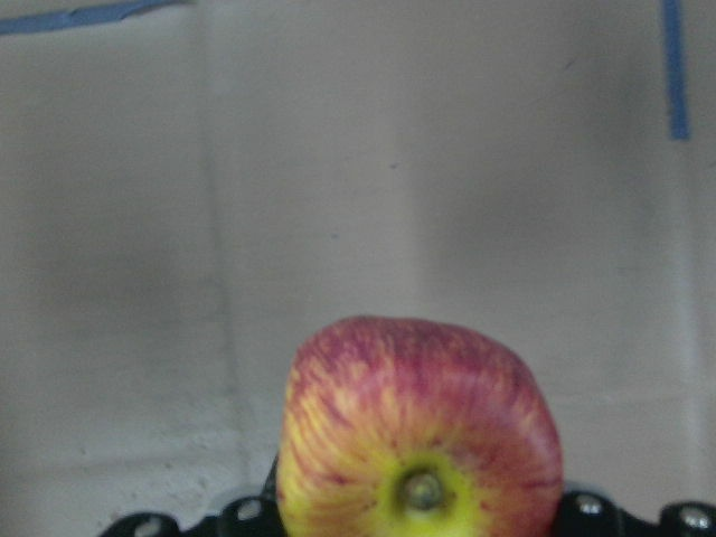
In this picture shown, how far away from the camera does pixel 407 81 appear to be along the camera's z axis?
0.887 ft

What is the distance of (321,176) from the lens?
0.897ft

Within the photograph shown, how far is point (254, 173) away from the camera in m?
0.273

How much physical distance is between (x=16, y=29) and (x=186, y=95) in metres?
0.096

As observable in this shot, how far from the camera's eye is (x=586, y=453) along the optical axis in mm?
282

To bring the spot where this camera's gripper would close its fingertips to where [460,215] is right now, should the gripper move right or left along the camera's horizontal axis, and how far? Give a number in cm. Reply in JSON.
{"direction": "right", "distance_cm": 4.1}

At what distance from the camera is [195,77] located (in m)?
0.271

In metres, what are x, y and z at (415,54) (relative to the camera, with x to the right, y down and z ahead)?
(0.029, -0.112, 0.269)

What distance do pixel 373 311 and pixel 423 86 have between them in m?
0.121

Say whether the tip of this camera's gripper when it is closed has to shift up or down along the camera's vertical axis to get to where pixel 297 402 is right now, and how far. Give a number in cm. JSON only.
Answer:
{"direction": "up", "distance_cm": 2.8}

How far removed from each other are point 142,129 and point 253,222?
7.5cm

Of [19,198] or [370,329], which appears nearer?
[370,329]

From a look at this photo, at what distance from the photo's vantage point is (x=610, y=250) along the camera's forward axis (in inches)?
10.83

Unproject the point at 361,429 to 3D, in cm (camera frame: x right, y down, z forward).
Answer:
(0.1, 3.4, 11.0)

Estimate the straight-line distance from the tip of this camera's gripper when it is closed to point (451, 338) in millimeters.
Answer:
54

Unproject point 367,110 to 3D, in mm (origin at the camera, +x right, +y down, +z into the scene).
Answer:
(4, -84, 271)

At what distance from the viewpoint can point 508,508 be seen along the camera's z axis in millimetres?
113

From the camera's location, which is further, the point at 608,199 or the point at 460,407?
the point at 608,199

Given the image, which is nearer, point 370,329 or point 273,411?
point 370,329

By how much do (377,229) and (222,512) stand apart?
0.605 feet

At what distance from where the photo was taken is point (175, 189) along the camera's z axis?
0.274m

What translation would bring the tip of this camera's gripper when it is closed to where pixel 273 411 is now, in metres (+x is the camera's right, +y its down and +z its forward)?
(-0.059, 0.018, 0.120)

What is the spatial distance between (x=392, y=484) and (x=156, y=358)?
0.203 meters

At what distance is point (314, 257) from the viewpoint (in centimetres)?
27.6

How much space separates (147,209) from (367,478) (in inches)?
8.43
